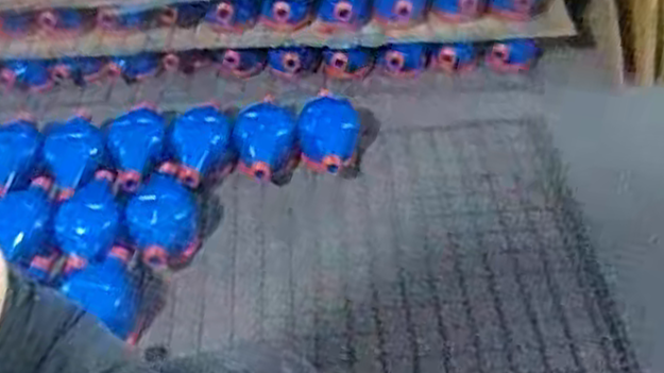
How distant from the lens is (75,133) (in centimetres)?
112.1

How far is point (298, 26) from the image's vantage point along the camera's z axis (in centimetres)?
124.2

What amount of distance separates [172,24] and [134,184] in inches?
11.77

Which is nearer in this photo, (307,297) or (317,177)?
(307,297)

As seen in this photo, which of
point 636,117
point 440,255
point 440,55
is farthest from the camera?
point 440,55

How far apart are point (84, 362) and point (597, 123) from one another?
97.7 cm

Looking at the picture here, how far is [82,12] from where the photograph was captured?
3.964ft

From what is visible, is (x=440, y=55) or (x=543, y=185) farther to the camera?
(x=440, y=55)

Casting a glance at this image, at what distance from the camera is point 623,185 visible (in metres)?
1.115

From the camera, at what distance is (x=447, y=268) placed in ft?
3.427

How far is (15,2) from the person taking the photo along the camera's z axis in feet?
3.977

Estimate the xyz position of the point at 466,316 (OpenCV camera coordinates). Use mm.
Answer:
(155, 148, 981)

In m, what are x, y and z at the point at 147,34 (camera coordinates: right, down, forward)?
(-0.277, -0.227, 1.250)

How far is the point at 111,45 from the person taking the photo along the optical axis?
1256 millimetres

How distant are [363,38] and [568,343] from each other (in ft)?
1.776

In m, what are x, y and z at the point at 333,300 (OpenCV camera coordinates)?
(0.001, 0.135, 1.019)

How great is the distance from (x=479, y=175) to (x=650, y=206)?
0.742 feet

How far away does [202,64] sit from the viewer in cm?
129.0

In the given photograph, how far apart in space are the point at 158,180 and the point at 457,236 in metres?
0.385

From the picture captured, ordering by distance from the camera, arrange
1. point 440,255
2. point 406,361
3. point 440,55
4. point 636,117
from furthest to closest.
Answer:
point 440,55
point 636,117
point 440,255
point 406,361

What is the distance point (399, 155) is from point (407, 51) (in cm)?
16.4

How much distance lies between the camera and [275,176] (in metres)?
1.158

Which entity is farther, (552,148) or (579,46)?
(579,46)
